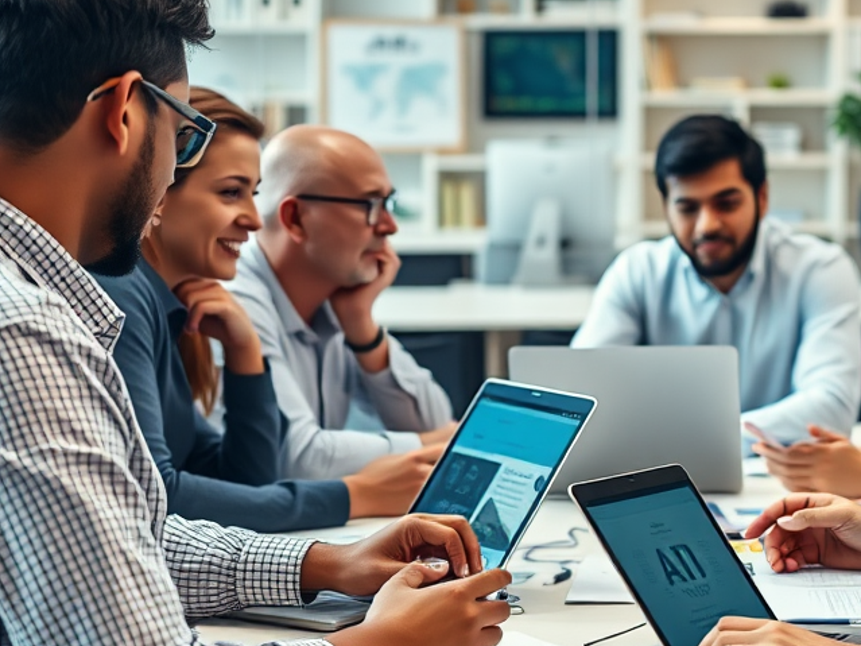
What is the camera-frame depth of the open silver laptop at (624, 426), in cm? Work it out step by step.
Edges: (510, 379), (739, 380)
Physical size across the view ≈ 34.7 cm
Apparent size = √((739 - 510)² + (380 - 379)²) = 229 px
Focal length ≈ 1350 px
Distance from the camera = focal length · physical size / apparent size = 1350 · 34.7 / 229 = 204.6 cm
